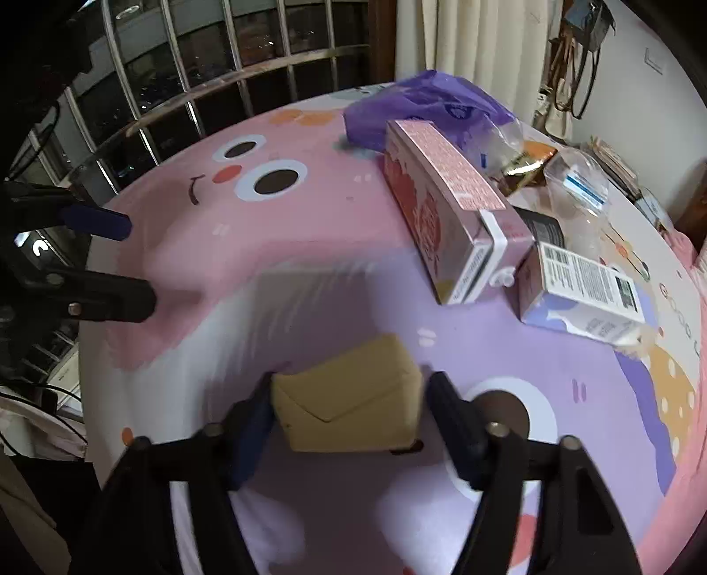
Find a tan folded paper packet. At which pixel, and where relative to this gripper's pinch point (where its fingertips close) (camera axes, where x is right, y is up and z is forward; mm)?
(349, 400), offset (-3, 0, -32)

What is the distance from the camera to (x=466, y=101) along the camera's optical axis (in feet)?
0.50

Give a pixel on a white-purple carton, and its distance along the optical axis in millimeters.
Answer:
[583, 294], 105 millimeters

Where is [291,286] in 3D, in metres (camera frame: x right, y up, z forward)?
(-0.037, 0.010, 0.158)

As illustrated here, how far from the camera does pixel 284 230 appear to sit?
0.603 feet

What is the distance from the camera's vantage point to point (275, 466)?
107 millimetres

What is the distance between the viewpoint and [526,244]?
102 mm

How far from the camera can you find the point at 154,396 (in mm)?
124

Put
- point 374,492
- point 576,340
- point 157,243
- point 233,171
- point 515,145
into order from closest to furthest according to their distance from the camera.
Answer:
point 374,492, point 576,340, point 515,145, point 157,243, point 233,171

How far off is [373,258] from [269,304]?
0.226 feet

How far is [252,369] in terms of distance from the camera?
5.23 inches

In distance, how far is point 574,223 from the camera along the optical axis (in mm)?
164

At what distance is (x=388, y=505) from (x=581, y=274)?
15.5 cm

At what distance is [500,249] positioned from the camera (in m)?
0.10

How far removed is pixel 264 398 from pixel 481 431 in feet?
0.25

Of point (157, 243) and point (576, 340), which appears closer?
point (576, 340)

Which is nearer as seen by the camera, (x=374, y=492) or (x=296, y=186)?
(x=374, y=492)

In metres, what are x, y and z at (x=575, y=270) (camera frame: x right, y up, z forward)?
(0.122, 0.018, 0.112)

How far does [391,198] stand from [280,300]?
0.12 m
